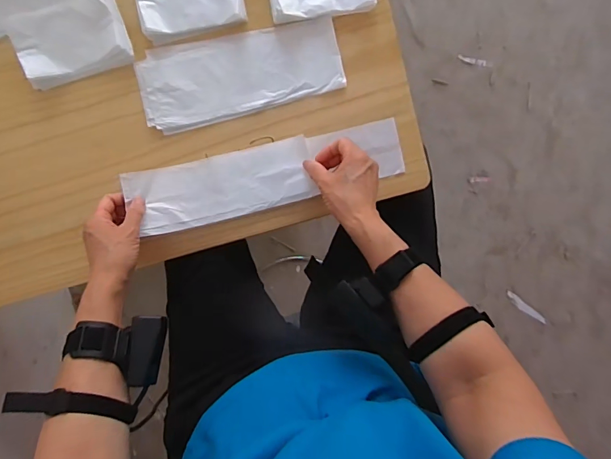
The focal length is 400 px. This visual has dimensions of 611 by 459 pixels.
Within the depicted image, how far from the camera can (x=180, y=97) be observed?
0.511 metres

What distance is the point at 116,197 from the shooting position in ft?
1.570

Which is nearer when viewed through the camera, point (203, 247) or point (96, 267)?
point (96, 267)

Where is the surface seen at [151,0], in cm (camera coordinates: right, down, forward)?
(-19.1, -28.3, 48.8)

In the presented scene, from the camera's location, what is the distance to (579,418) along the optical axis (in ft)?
3.534

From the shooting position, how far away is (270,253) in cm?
103.7

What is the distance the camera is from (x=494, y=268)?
42.65 inches

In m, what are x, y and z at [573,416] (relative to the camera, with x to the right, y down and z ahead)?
(0.677, 0.474, 1.081)

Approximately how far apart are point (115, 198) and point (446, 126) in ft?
2.724

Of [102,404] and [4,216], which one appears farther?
[4,216]

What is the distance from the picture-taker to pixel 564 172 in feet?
3.536

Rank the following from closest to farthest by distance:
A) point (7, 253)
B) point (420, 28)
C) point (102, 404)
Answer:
point (102, 404)
point (7, 253)
point (420, 28)

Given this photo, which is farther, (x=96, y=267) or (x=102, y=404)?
(x=96, y=267)

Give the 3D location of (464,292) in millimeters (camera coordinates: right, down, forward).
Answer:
(405, 161, 1072)

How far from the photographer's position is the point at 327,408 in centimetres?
41.9

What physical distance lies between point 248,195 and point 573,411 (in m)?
1.064

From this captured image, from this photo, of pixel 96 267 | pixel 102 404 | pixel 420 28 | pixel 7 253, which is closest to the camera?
pixel 102 404

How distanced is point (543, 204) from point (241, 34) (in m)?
0.910

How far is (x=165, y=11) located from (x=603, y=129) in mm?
1064

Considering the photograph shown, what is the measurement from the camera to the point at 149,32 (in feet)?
1.594

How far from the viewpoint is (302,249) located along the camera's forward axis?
3.360 feet

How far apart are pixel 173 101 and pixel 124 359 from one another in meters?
0.316

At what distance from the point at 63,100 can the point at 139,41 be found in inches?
4.85
